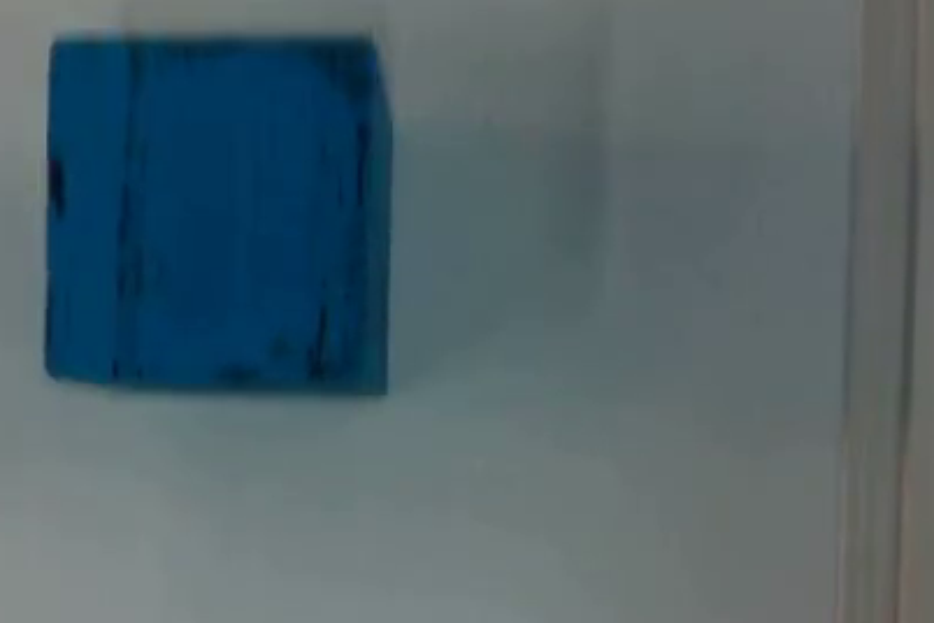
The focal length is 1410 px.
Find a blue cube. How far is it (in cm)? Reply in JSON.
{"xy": [214, 163], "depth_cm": 20.6}
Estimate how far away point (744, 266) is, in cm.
24.7
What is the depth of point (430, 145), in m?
0.25
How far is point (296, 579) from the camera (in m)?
0.26
